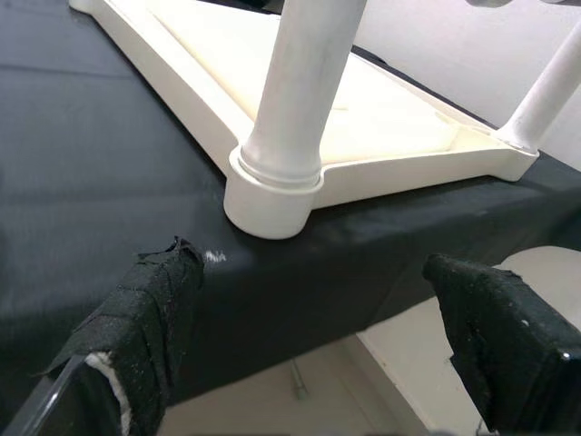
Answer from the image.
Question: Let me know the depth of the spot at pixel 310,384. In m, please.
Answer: 0.860 m

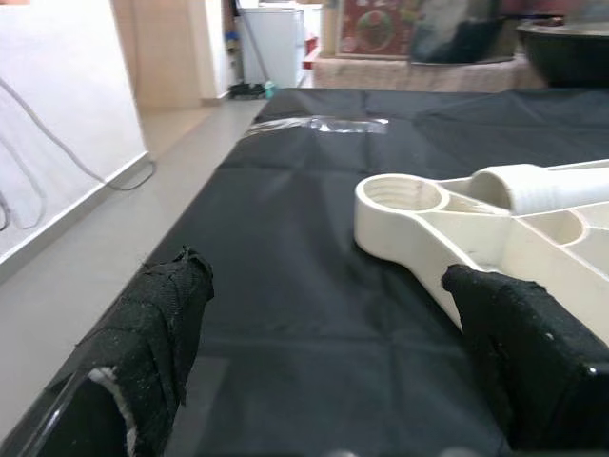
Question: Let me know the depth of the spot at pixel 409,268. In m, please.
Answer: 0.209 m

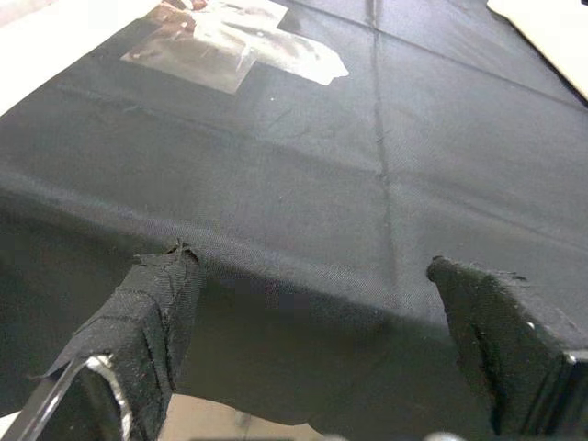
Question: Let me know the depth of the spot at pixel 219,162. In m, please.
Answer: 0.177 m

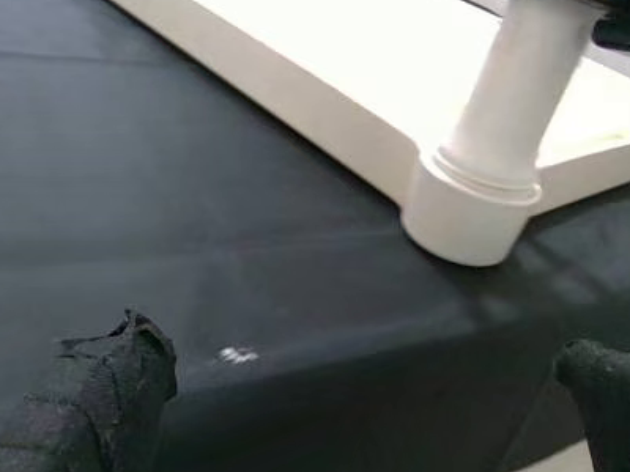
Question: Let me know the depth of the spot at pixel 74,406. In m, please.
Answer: 0.071 m

